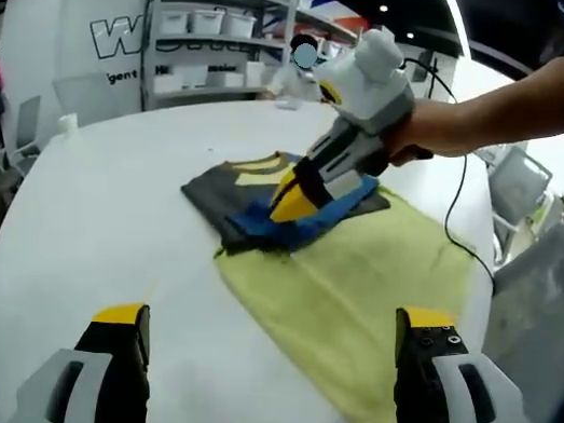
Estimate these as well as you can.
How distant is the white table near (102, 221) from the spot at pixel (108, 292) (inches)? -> That's roughly 4.9 inches.
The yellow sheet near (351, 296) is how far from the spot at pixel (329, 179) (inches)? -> The distance is about 4.7 inches.
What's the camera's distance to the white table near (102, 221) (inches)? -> That's 9.4 inches.
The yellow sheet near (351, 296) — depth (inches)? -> It's about 8.5 inches away.
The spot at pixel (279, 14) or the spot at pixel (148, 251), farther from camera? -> It would be the spot at pixel (279, 14).
